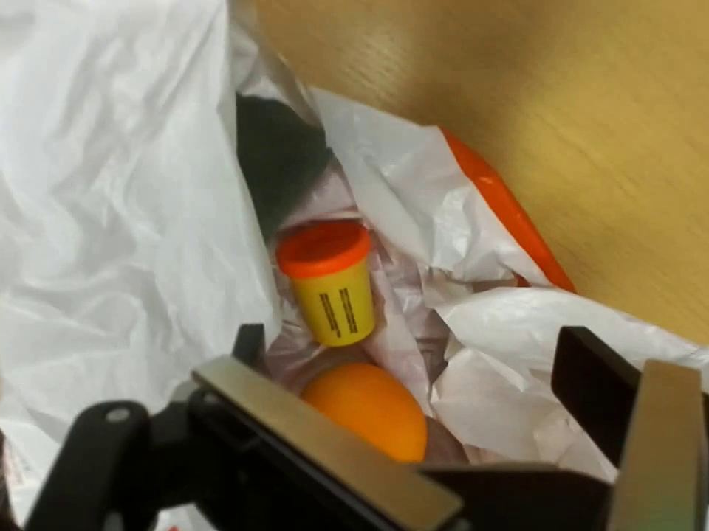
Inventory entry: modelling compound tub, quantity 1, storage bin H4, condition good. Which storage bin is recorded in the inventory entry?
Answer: Bin H4
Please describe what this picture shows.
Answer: The picture shows a small yellow tub with an orange-red lid and a round orange object inside an open white plastic bag on a wooden-looking surface, with the gripper's jaws in the foreground.
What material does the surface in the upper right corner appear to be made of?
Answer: It appears to be made of wood or a wood-effect laminate.
depth check: the crumpled white plastic bag at pixel (115,184) beyond the spot at pixel (465,139)?
Answer: no
Determine the additional camera distance of the spot at pixel (86,264) over the spot at pixel (156,509). Reply in plain English.
Answer: In this image, the spot at pixel (86,264) is behind the spot at pixel (156,509) by roughly 8.6 cm.
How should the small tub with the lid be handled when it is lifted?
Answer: It should be grasped gently around its sides so that the lid stays on and the tub is not crushed.
